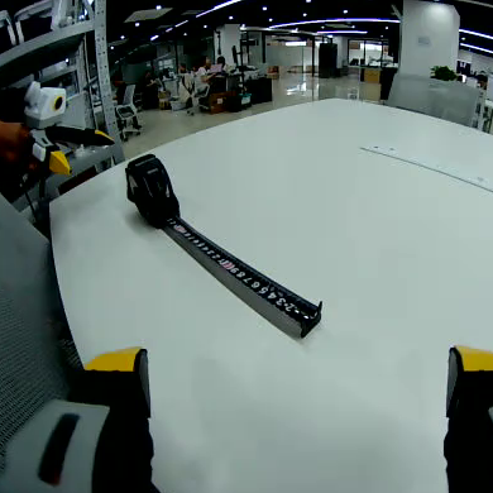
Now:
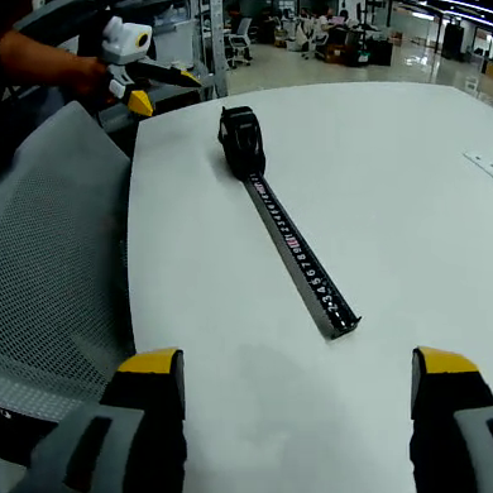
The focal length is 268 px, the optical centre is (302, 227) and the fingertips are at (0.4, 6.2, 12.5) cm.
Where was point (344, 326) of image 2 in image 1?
[309, 319]
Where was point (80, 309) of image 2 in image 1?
[32, 391]
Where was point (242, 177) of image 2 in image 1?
[160, 225]
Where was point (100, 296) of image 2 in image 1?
[50, 376]
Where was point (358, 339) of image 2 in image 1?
[327, 327]
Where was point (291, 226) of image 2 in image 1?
[221, 252]
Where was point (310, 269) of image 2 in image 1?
[253, 282]
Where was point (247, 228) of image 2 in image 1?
[177, 266]
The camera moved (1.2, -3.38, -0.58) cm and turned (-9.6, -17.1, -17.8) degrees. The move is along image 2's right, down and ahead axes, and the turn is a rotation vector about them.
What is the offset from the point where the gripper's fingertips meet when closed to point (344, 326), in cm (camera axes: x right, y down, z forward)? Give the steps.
Match in image 1: (309, 319)
Lens distortion: small
Without the rotation = (309, 319) rotated by (9.6, 17.1, 17.8) degrees = (367, 284)
Parallax in y = 284 − 326 = -42 px
Pixels from centre = 284 − 227 = 57 px
Depth = (focal length × move down − pixels from centre × move ahead) ÷ parallax = (268 × (-3.38) − 57 × (-0.58)) ÷ (-42) = (-905.84 − (-33.06)) ÷ (-42) = -872.78 ÷ (-42) = 20.8 cm
Right of the camera ≈ 3.5 cm
Down from the camera ≈ 8.2 cm
Offset = (right, down, depth) − fingertips = (3.5, 8.2, 20.8) − (0.4, 6.2, 12.5) = (3.1, 2.0, 8.3) cm
Would the fingertips close on that exact spot? no
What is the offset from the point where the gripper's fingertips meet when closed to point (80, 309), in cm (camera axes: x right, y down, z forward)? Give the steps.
Match in image 1: (32, 391)
Lens distortion: too large to triangulate
Depth by eye ≈ 16.5 cm
Right of the camera ≈ -19.4 cm
Down from the camera ≈ 7.1 cm
Offset = (right, down, depth) − fingertips = (-19.4, 7.1, 16.5) − (0.4, 6.2, 12.5) = (-19.8, 0.9, 4.0) cm
Would the fingertips close on that exact spot? no
